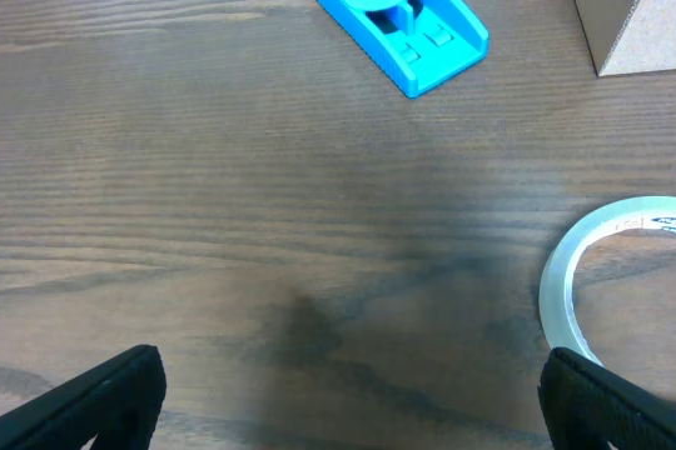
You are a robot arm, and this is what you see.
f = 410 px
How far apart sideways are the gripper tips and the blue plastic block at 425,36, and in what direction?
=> right 4.3 cm
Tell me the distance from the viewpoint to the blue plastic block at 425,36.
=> 22.7 cm
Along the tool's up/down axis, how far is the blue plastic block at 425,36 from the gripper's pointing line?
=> up 6.7 cm
